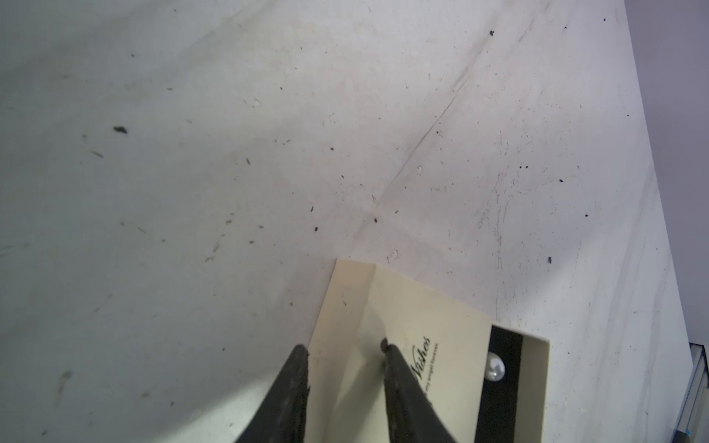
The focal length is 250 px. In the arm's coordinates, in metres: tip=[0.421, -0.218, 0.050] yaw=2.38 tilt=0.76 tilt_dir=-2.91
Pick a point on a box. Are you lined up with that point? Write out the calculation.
Box: at (377, 305)
Where the gripper would land if lowered vertically: (349, 359)
Gap right in the image ≈ 0.010 m
Gap up in the image ≈ 0.019 m
Image right, in the arm's axes = (cos(yaw), sin(yaw)) = (cos(2.38), sin(2.38)) = (-0.724, 0.690)
Image up, in the arm's axes = (-sin(yaw), cos(yaw)) = (-0.690, -0.724)
Move = gap right * image right + gap up * image up = 0.010 * (-0.724, 0.690) + 0.019 * (-0.690, -0.724) = (-0.020, -0.007) m
Target = tip + move = (0.421, -0.218) + (-0.020, -0.007) = (0.401, -0.225) m
Distance to move = sqrt((-0.020)^2 + (-0.007)^2) = 0.021 m
Lined up (within 0.02 m)? 0.021 >= 0.02, so no
